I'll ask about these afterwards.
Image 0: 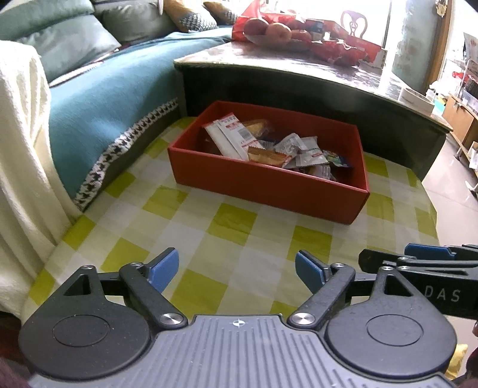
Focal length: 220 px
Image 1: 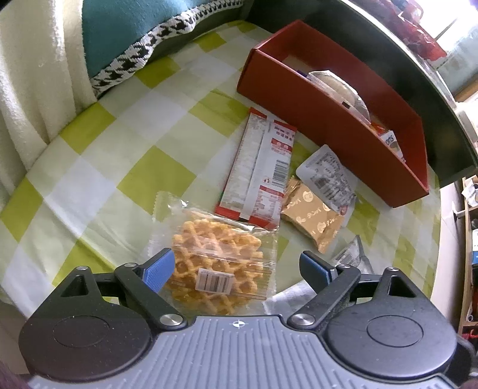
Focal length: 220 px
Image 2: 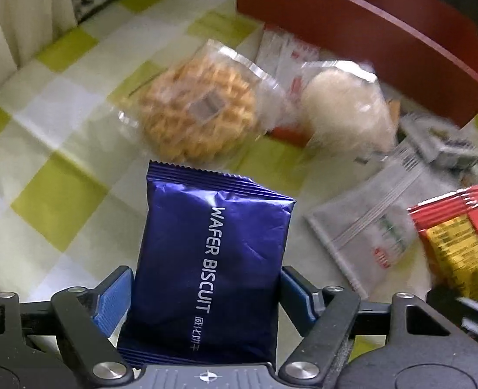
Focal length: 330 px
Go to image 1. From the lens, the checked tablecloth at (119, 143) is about 7.7 in away.
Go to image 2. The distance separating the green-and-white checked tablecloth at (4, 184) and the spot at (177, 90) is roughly 5.8 in.
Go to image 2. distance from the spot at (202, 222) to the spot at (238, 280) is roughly 1.1 in
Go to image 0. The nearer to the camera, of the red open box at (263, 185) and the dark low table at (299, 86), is the red open box.
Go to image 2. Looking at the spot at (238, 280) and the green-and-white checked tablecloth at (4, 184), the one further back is the green-and-white checked tablecloth at (4, 184).
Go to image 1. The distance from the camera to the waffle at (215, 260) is 6.5 in.
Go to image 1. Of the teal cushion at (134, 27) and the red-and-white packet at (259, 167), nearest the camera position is the teal cushion.
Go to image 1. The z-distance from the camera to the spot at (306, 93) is 8.5 in.
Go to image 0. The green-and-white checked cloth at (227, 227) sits 11.9 in from the camera.
